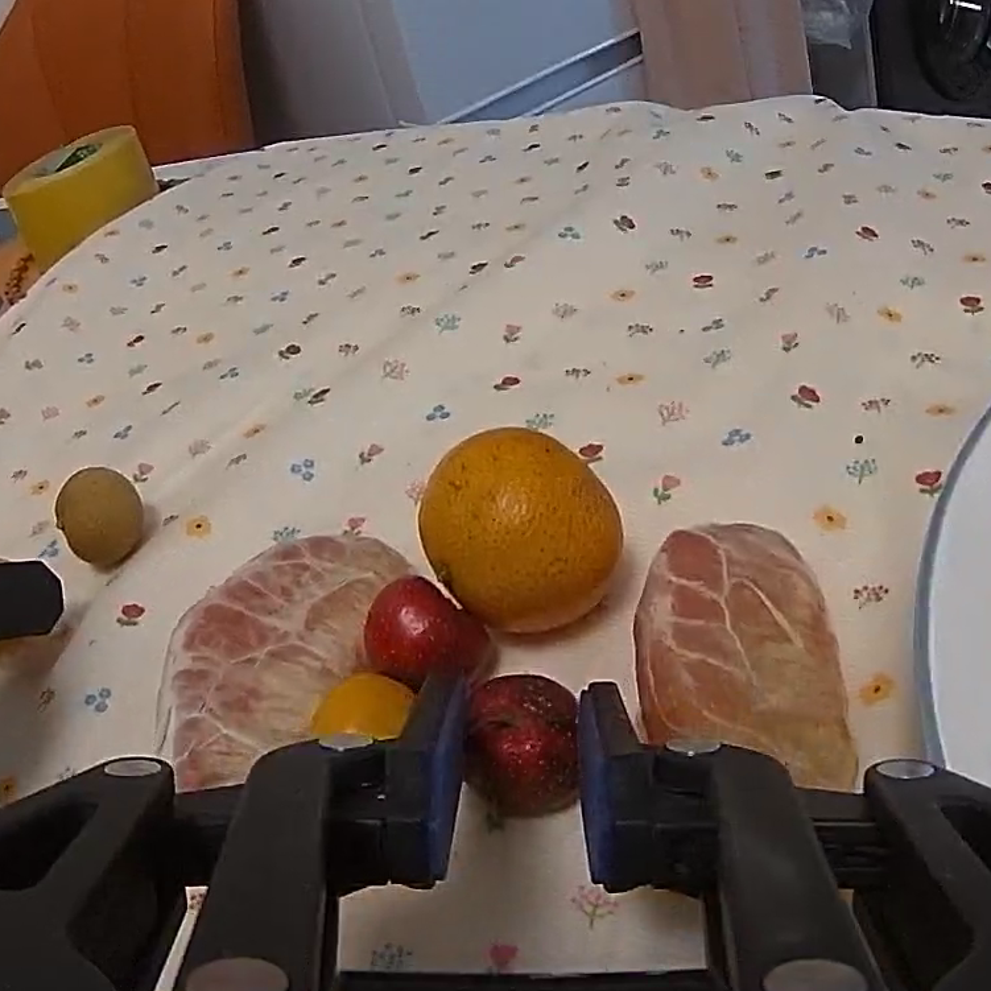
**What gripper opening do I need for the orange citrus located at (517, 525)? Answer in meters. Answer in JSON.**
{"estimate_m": 0.043}

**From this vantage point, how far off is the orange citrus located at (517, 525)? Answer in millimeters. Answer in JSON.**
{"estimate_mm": 190}

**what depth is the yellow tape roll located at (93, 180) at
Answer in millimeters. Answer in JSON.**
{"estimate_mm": 449}

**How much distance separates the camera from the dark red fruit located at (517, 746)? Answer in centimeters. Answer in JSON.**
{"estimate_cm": 16.4}

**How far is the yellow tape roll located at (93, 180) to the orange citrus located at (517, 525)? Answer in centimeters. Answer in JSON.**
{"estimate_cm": 37.4}

